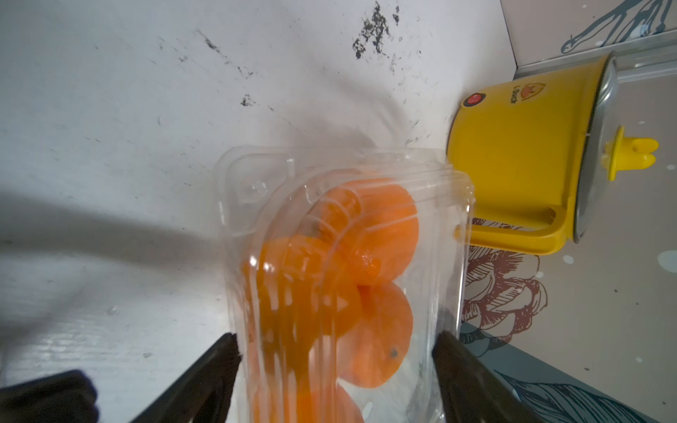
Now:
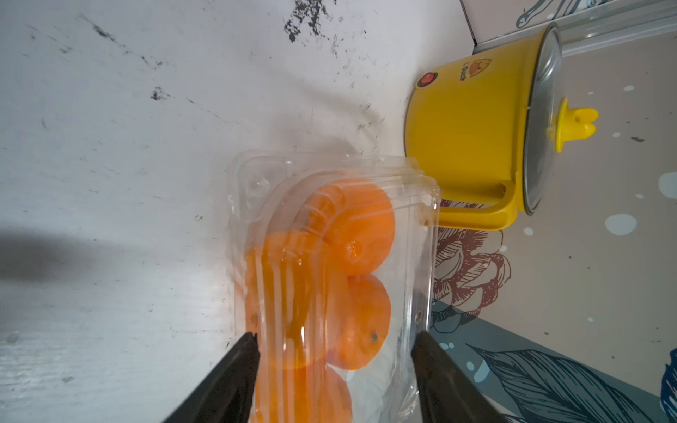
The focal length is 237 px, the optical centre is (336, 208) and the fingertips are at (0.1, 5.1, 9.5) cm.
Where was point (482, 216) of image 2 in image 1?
[527, 239]
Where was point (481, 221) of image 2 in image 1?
[525, 244]
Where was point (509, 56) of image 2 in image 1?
[565, 82]
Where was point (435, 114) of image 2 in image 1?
[481, 134]
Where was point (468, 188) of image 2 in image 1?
[513, 210]
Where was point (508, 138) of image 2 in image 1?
[562, 164]
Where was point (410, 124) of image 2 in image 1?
[453, 142]
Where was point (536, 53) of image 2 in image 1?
[597, 81]
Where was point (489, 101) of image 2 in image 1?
[543, 125]
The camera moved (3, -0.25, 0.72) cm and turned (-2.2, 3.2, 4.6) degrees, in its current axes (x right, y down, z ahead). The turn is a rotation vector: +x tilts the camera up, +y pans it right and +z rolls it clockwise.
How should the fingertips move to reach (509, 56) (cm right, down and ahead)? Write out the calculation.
In image 1: (565, 82)
Lens distortion: small
Corrected for the turn = (565, 82) rotated by (2.2, -3.2, -4.6) degrees = (535, 60)
Shift in x = 535 − 509 = 26 px
Pixels from centre = 535 − 336 = 199 px
Depth = (focal length × move right − pixels from centre × move ahead) ÷ shift = (237 × 3 − 199 × 0.72) ÷ 26 = (711 − 143.28) ÷ 26 = 567.72 ÷ 26 = 21.8 cm
Right of the camera ≈ 15.9 cm
Down from the camera ≈ -13.1 cm
Offset = (right, down, depth) − fingertips = (15.9, -13.1, 21.8) − (0.1, 5.1, 9.5) = (15.8, -18.2, 12.3) cm
Is that point where the fingertips would close? no
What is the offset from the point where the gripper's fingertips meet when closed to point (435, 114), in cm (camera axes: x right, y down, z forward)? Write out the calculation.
In image 1: (481, 134)
Lens distortion: small
Corrected for the turn = (481, 134) rotated by (2.2, -3.2, -4.6) degrees = (459, 116)
Shift in x = 459 − 435 = 24 px
Pixels from centre = 459 − 336 = 123 px
Depth = (focal length × move right − pixels from centre × move ahead) ÷ shift = (237 × 3 − 123 × 0.72) ÷ 24 = (711 − 88.56) ÷ 24 = 622.44 ÷ 24 = 25.9 cm
Right of the camera ≈ 10.8 cm
Down from the camera ≈ -9.7 cm
Offset = (right, down, depth) − fingertips = (10.8, -9.7, 25.9) − (0.1, 5.1, 9.5) = (10.7, -14.8, 16.4) cm
Is that point where the fingertips would close? no
